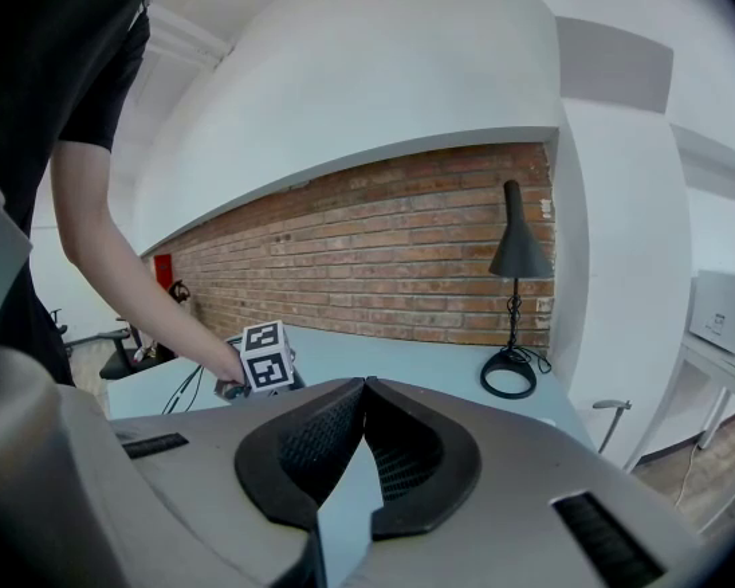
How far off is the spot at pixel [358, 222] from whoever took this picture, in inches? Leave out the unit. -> 29.0
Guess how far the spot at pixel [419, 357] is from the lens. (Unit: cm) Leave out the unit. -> 62.5
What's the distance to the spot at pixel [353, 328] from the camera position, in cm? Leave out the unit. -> 84.0
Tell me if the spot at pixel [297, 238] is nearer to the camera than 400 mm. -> No.
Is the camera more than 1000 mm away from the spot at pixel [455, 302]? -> No.
